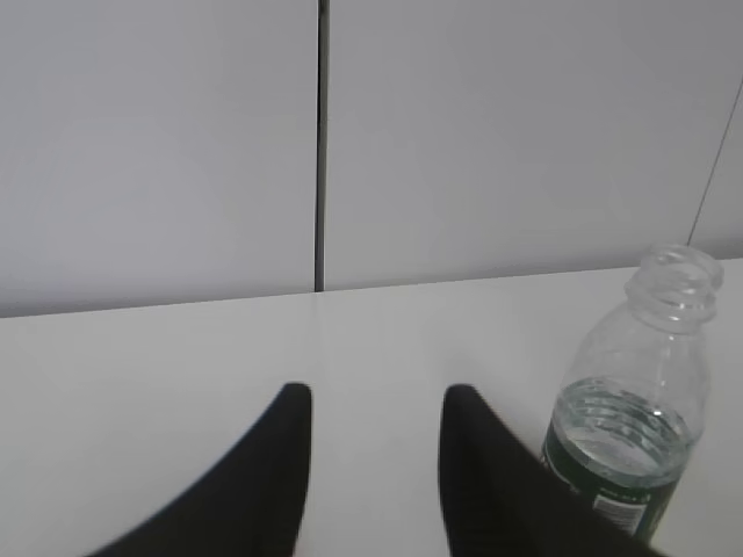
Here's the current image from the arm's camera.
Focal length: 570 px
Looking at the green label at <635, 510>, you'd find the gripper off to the left in this shot.
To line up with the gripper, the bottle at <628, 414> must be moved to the left in this image.
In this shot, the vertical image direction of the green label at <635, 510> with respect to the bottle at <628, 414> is down.
